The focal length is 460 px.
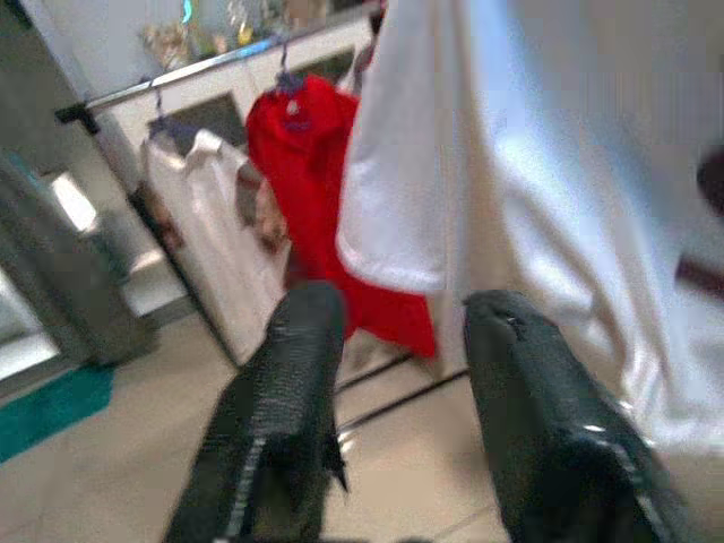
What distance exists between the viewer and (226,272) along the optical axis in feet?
2.904

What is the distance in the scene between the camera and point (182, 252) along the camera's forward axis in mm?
974

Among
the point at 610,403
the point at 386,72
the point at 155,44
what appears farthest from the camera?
the point at 155,44

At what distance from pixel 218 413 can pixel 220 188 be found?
789 millimetres

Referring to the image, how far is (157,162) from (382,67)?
0.672 meters

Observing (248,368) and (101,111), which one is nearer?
(248,368)

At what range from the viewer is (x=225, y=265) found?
87.8 centimetres

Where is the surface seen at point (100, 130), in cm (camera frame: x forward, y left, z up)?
(76.8, 44.8, 23.5)

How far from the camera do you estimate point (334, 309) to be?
0.089 meters

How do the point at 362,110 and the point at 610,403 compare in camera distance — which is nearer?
the point at 610,403

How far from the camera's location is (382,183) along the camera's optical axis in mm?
345

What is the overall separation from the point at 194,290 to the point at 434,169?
0.711m

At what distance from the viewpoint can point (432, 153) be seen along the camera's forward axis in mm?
320

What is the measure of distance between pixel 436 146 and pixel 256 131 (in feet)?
2.129

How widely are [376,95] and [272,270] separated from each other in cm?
59.4

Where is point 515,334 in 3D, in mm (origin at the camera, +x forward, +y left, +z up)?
(76, -25, -11)

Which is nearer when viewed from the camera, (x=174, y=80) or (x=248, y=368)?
(x=248, y=368)

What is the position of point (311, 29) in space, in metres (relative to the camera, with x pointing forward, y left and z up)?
(0.808, 0.095, 0.426)

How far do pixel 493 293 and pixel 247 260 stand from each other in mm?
797

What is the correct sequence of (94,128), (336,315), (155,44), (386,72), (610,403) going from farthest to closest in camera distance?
(155,44) > (94,128) > (386,72) > (336,315) > (610,403)

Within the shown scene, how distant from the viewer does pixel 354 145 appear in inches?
13.25

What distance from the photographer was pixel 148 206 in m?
0.897

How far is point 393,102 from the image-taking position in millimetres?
311
